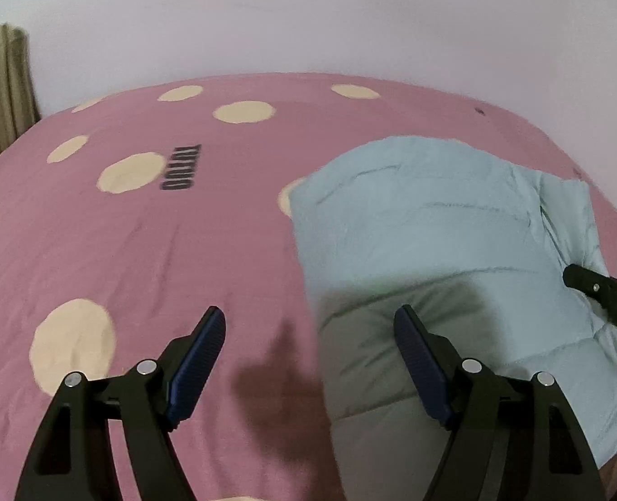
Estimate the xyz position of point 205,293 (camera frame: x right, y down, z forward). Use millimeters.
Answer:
(-78, 33, 198)

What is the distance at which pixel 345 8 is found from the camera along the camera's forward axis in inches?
18.47

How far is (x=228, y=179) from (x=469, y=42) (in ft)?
2.478

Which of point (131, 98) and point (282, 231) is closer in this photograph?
point (282, 231)

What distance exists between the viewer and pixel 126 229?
0.234 meters

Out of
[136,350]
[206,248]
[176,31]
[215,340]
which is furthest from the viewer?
[176,31]

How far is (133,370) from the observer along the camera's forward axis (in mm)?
67

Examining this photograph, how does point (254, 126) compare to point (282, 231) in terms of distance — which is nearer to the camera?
point (282, 231)

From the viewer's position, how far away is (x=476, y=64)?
546 millimetres

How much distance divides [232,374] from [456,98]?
79.6 centimetres

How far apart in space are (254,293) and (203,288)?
40mm

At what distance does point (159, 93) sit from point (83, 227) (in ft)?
1.519

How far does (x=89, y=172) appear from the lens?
301mm

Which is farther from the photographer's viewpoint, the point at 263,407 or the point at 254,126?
the point at 254,126

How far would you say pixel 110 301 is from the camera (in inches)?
7.13

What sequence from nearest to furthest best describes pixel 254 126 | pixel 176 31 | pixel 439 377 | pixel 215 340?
pixel 439 377, pixel 215 340, pixel 254 126, pixel 176 31

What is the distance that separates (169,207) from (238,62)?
1.779 feet

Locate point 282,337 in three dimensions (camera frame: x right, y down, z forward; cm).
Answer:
(-1.8, 6.0, 18.2)

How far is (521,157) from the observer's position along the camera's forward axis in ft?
1.375

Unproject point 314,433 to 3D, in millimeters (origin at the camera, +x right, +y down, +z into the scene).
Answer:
(4, 110, 140)

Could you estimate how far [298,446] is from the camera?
0.134 m

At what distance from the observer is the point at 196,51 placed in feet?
1.753

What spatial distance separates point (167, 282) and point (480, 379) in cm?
21.5
